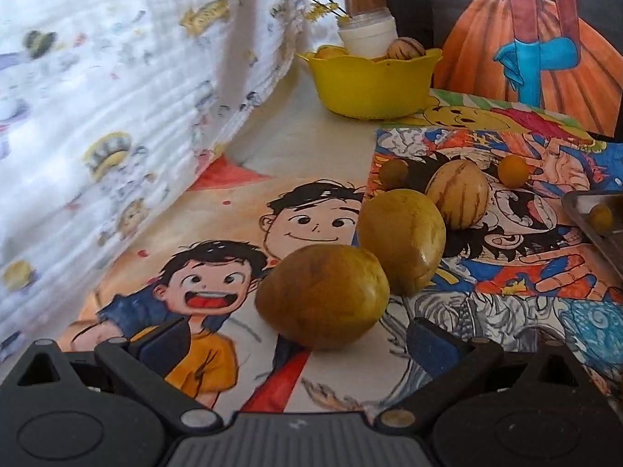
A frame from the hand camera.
Q1. Putting the striped fruit at (457,189) and the yellow-green fruit at (324,294) in a lunchbox without changing their sideways order in the image, on which side does the yellow-green fruit at (324,294) end up: left or right?
A1. Left.

Q2. If the small orange at (513,170) were nudged slightly leftward in the image, would it get farther sideways from the yellow-green fruit at (324,294)?
A2. No.

Q3. With one ping from a sonar on the camera, would it pick up the echo off the yellow-green fruit at (324,294) after the one off the striped fruit at (457,189)?
A3. No.

Q4. After spinning the image half a turn, is the striped fruit at (457,189) on the right-hand side?
A4. No.

